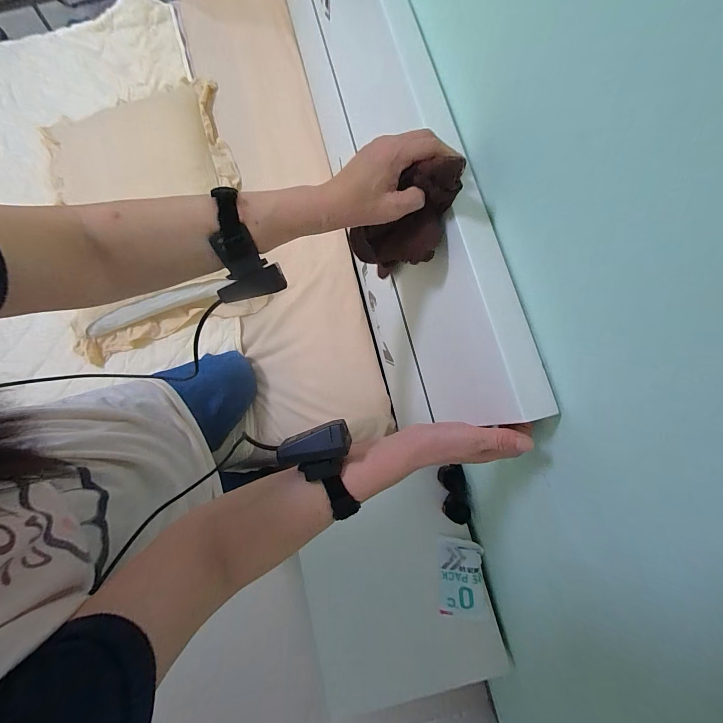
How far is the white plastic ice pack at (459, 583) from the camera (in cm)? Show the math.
Endpoints: (460, 539), (462, 618)
True size: about 17.3 cm
Size in the image = sqrt((462 - 460)^2 + (618 - 539)^2) = 79 px
Focal length: about 310 px
Depth = focal length * true size / size in the image = 310 * 17.3 / 79 = 67.9 cm
